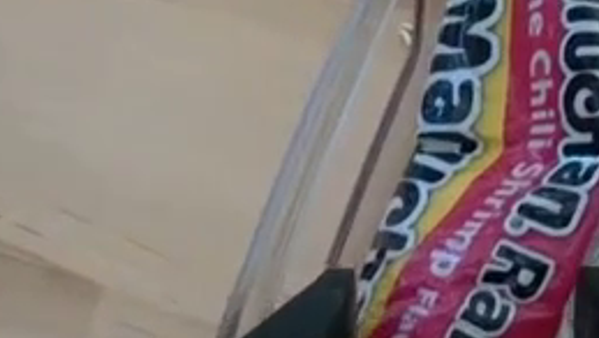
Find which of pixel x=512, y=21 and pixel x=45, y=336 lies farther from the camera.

pixel x=45, y=336

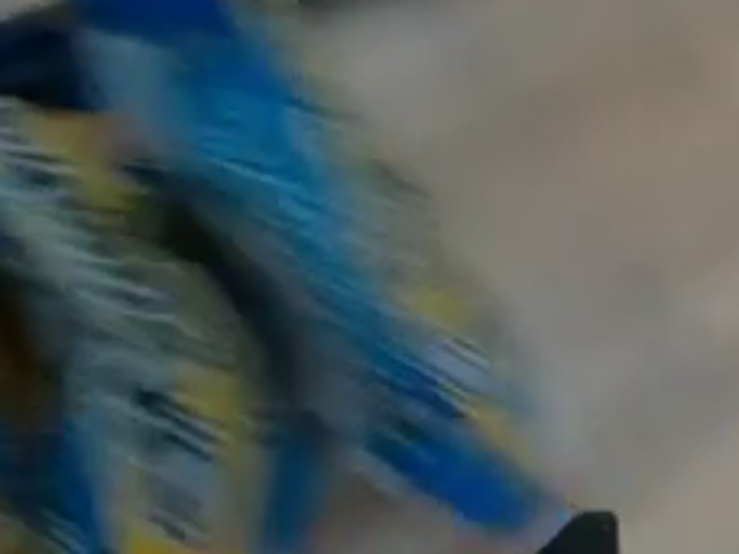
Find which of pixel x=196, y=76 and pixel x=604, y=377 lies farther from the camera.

pixel x=604, y=377

